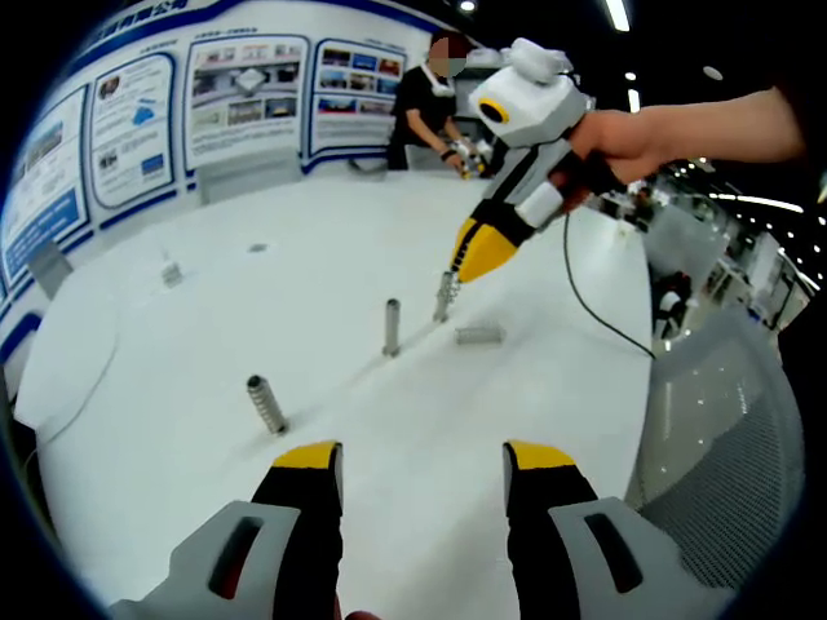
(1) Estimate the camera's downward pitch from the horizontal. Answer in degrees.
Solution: 36
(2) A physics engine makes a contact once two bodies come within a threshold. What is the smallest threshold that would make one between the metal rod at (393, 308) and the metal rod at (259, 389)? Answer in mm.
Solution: 109
